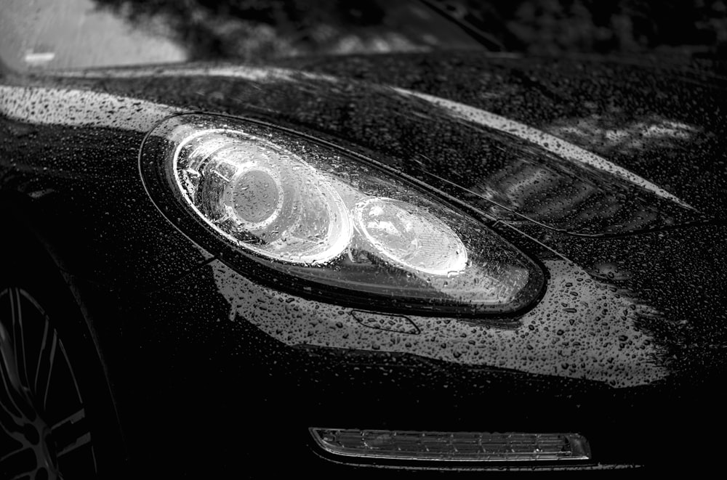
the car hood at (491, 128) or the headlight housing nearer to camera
the headlight housing

